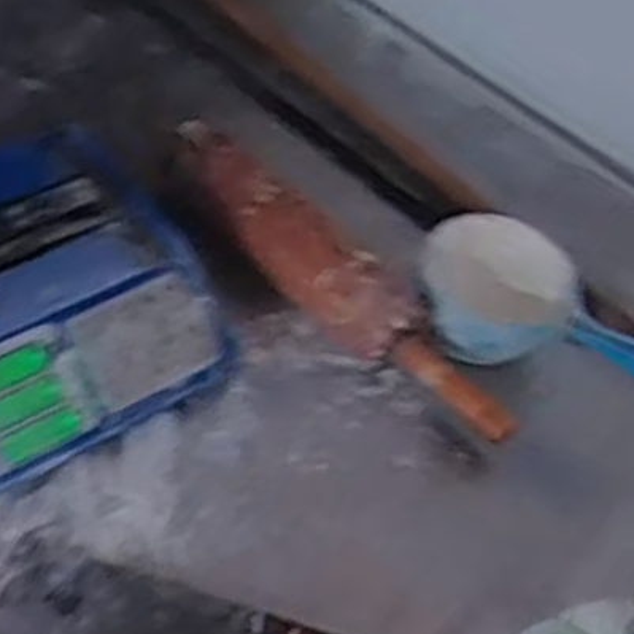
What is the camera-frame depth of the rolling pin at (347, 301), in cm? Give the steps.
Opposite edges: (178, 147), (512, 434)
Physical size across the view: about 36.7 cm
Size in pixels = sqrt((512 - 178)^2 + (434 - 147)^2) = 440 px
Focal length: about 1150 px
Depth = focal length * physical size / size in pixels = 1150 * 36.7 / 440 = 95.9 cm
